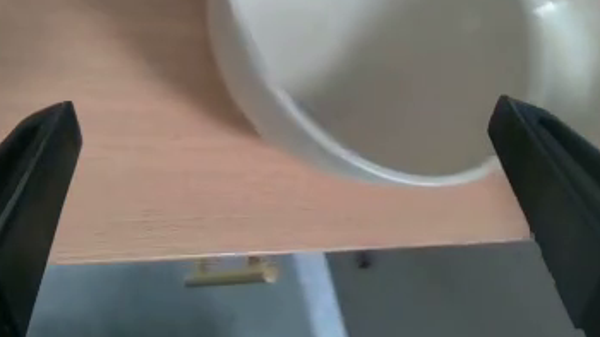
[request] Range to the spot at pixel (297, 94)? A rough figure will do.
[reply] The spot at pixel (297, 94) sits about 25 centimetres away.
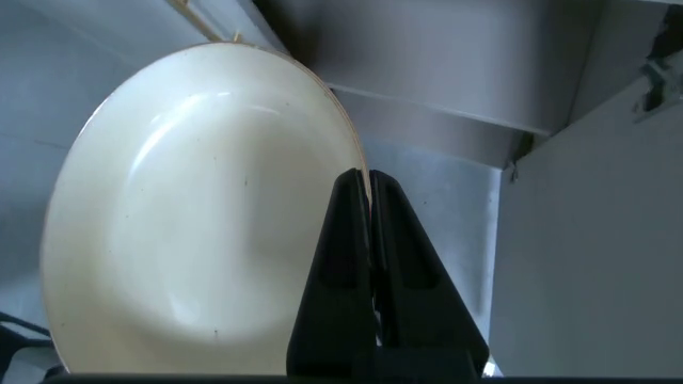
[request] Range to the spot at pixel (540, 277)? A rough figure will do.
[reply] The spot at pixel (540, 277) sits about 47 centimetres away.
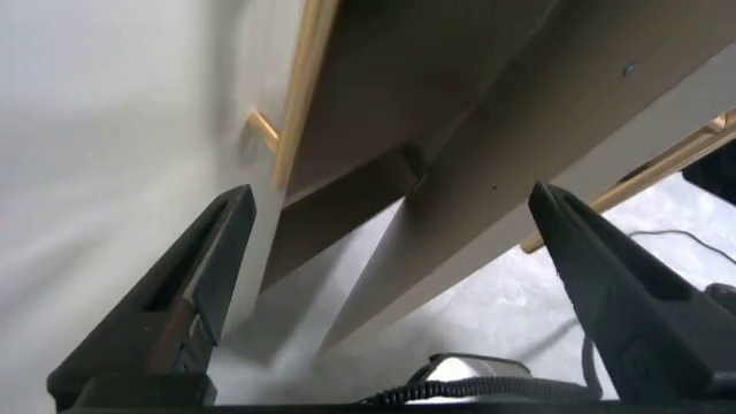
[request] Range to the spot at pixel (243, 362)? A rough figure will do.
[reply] The spot at pixel (243, 362) sits about 63 centimetres away.
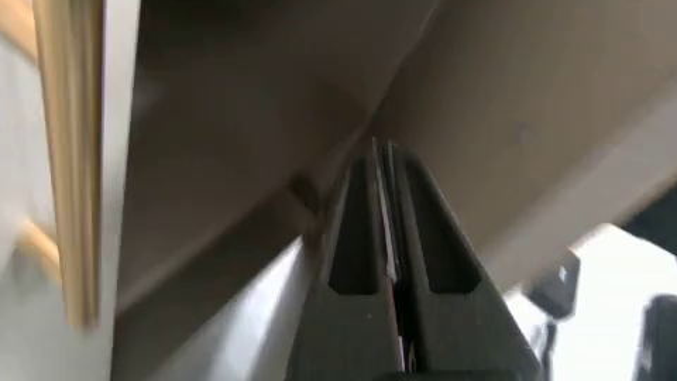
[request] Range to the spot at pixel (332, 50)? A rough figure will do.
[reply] The spot at pixel (332, 50) sits about 58 centimetres away.
